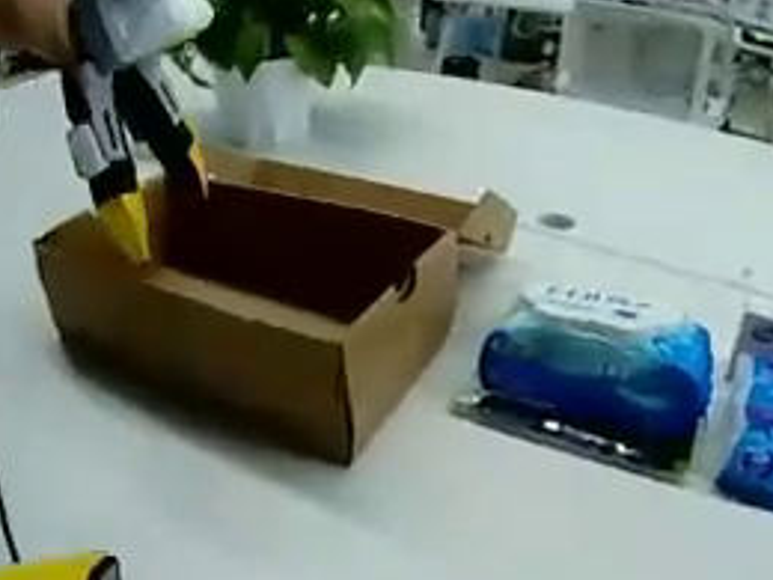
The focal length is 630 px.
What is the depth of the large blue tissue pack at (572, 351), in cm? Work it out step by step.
Real size: about 13.7 cm
Edge pixels: (494, 327), (707, 394)
Size in the image = sqrt((707 - 494)^2 + (394 - 327)^2) = 223 px
Depth = focal length * real size / size in the image = 630 * 13.7 / 223 = 38.7 cm
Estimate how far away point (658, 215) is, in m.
0.712
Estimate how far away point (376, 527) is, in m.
0.318
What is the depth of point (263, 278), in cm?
50.9
